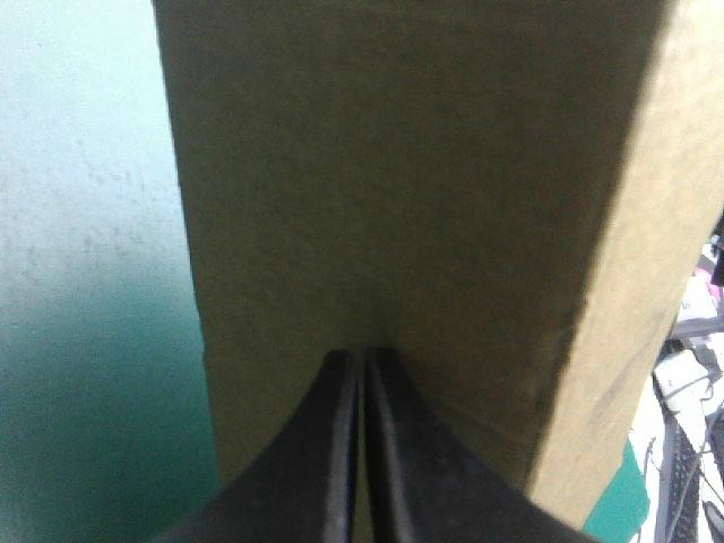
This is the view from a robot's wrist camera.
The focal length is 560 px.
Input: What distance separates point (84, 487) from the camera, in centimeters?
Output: 32.0 cm
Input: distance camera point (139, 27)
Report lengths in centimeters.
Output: 44.6 cm
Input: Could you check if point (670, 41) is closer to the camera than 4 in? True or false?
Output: True
